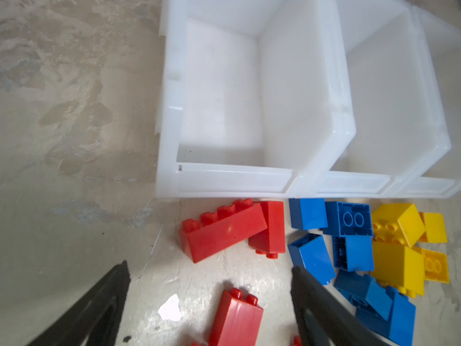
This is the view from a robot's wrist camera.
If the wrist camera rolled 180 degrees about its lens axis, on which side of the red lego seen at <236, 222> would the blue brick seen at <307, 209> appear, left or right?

Left

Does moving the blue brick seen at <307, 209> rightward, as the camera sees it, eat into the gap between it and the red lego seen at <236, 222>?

No

